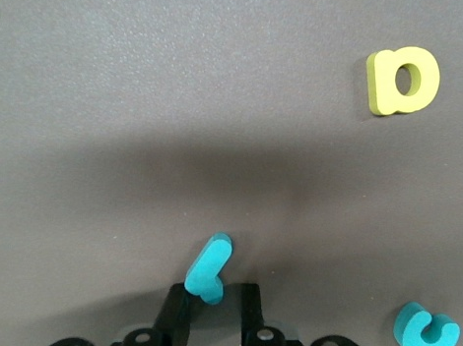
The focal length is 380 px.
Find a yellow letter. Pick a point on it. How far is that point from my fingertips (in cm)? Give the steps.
Where the fingertips would meet: pixel (214, 306), depth ≈ 16.4 cm
Yellow letter: pixel (387, 101), depth ≈ 14.4 cm
Forward = object depth - fingertip depth = 14.4 - 16.4 = -2.0 cm
Right of the fingertips ≈ 6.7 cm
Down from the fingertips ≈ -8.5 cm
Total distance = √(forward² + right² + down²) = √((-2.0)² + 6.7² + (-8.5)²) = 11.0 cm
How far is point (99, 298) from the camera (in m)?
0.153
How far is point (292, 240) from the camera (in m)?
0.156
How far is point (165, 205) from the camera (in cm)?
15.0
